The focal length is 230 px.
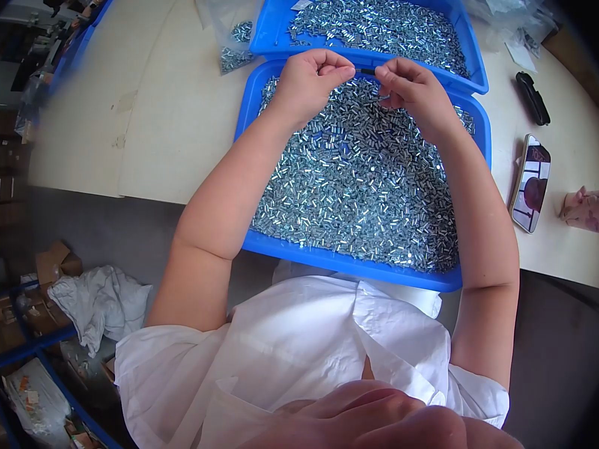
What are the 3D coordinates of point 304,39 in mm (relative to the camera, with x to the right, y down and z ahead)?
(18, -324, 307)

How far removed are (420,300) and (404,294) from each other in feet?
0.17

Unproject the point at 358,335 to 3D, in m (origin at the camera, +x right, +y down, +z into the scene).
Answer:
(0.061, 0.110, 0.207)

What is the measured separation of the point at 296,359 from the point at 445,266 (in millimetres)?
254

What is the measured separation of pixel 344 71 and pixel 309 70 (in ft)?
0.14

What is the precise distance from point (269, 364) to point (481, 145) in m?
0.40

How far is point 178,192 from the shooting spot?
383mm

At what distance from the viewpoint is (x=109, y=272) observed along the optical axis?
1.34 m

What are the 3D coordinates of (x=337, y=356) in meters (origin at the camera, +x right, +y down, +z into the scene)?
(0.036, 0.118, 0.182)

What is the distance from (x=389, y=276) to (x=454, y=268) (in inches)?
4.35

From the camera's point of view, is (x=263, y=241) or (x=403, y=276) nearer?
(x=403, y=276)

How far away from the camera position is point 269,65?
299mm

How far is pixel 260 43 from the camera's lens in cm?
30.4

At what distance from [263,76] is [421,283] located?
385 millimetres

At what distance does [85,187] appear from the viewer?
45.7 cm

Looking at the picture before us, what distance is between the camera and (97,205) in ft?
4.53

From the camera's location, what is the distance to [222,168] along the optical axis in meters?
0.26

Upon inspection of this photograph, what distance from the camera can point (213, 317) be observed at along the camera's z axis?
208mm

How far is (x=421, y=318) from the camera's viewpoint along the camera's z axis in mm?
240
